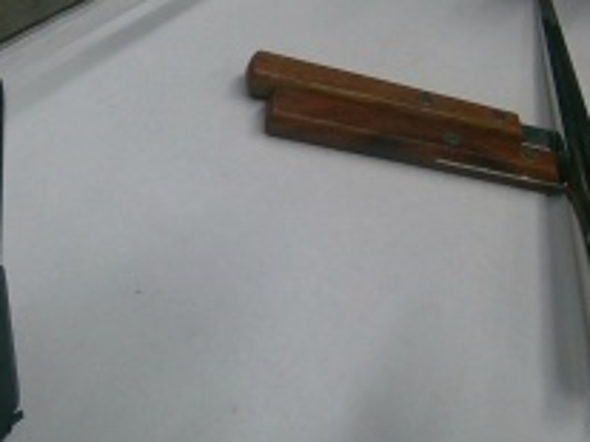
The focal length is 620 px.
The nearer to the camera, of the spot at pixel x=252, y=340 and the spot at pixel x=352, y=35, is the spot at pixel x=252, y=340.
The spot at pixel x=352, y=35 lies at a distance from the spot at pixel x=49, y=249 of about 16 centimeters.
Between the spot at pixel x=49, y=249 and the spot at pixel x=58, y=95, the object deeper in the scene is the spot at pixel x=58, y=95.
